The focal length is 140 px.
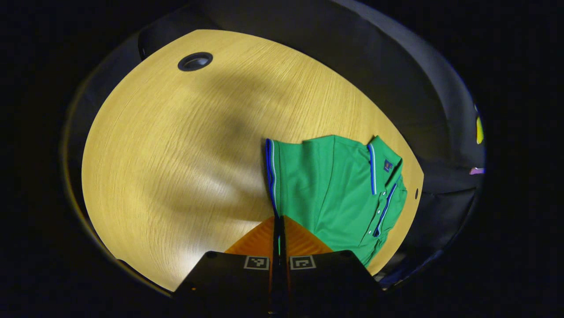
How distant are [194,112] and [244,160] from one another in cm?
8.8

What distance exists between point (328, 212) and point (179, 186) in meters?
0.188

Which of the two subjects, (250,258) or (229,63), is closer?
(250,258)

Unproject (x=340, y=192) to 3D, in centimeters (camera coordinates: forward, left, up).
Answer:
(18.4, -8.6, -5.0)

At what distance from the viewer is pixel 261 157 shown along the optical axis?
6.06 inches

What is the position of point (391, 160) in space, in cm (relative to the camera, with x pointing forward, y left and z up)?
(24.5, -25.2, 0.3)

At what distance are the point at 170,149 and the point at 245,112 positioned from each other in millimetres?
99

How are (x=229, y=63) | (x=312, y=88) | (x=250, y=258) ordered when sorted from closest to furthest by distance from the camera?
(x=250, y=258), (x=229, y=63), (x=312, y=88)

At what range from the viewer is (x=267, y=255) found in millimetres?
72

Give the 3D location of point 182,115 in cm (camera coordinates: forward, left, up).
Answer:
(12.6, 11.3, 6.1)

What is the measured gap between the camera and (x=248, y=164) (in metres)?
0.149

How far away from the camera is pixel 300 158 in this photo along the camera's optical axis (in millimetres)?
166

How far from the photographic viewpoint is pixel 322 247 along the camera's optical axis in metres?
0.079

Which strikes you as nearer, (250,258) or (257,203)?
(250,258)

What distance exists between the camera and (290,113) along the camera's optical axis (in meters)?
0.171

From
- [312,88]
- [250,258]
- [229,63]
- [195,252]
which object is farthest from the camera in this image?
[312,88]

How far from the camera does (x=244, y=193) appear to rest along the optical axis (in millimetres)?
144

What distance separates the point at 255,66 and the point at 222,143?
0.459 ft

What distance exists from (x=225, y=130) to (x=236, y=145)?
2.3 cm

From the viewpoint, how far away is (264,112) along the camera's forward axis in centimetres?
16.0

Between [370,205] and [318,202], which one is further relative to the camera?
[370,205]

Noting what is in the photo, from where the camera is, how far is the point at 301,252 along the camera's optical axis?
76 mm

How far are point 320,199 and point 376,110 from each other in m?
0.269
